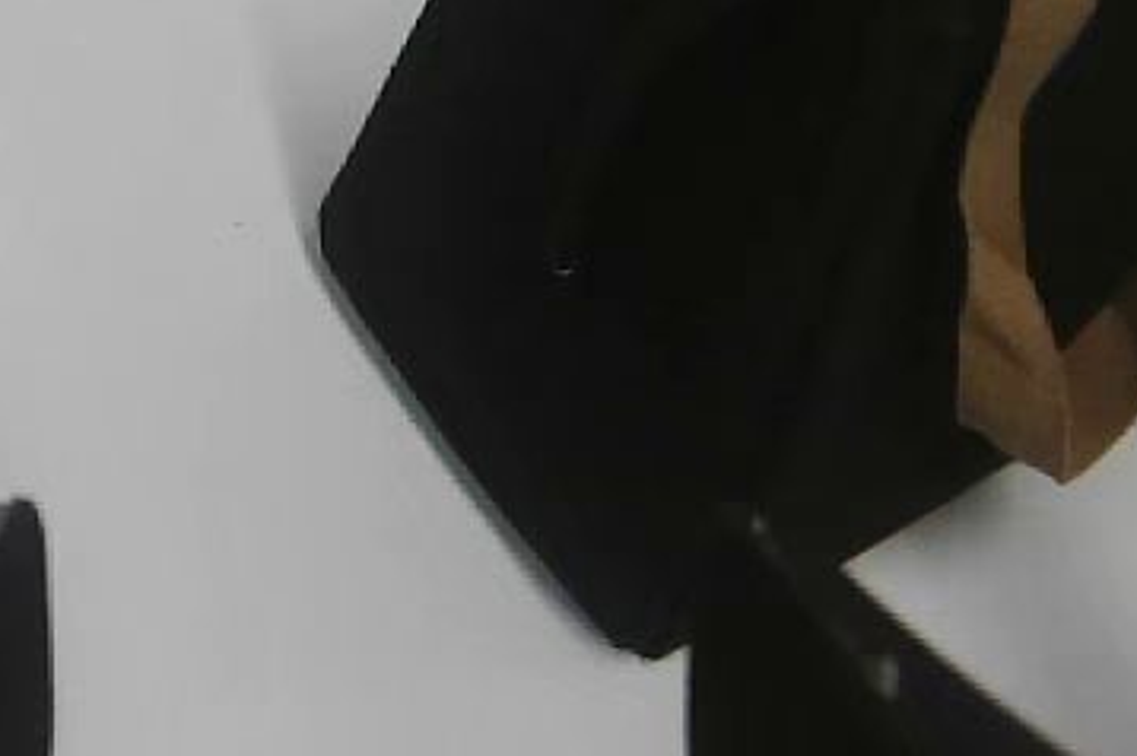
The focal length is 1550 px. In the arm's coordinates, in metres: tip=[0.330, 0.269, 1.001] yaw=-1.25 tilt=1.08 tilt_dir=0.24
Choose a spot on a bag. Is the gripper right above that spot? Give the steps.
Bag: pixel (722, 217)
Spot straight below the gripper: below the picture
Offset right in the picture ≈ 0.089 m
Offset up in the picture ≈ 0.148 m
Picture right, in the arm's axes = (cos(yaw), sin(yaw)) = (cos(-1.25), sin(-1.25)) = (0.315, -0.949)
Picture up, in the arm's axes = (-sin(yaw), cos(yaw)) = (0.949, 0.315)
Move = offset right × picture right + offset up × picture up = 0.089 × (0.315, -0.949) + 0.148 × (0.949, 0.315) = (0.168, -0.038) m
Target = tip + move = (0.330, 0.269) + (0.168, -0.038) = (0.498, 0.231) m
Length of the move = √(0.168² + (-0.038)²) = 0.172 m
Lined up (within 0.02 m)? 0.172 ≥ 0.02, so no
